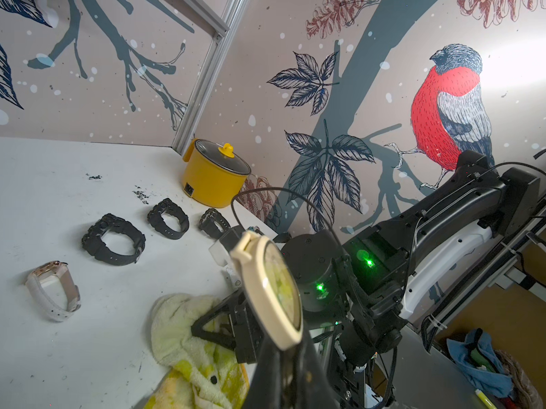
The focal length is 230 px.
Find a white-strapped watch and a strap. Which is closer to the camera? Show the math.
White-strapped watch: pixel (56, 269), depth ≈ 29.1 cm
Strap: pixel (168, 208), depth ≈ 47.9 cm
Comparison: 29.1 < 47.9
Answer: white-strapped watch
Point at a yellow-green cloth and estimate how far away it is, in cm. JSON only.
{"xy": [197, 360], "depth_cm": 28.2}
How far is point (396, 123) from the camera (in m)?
0.628
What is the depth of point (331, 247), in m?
0.239
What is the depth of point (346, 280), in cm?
24.4
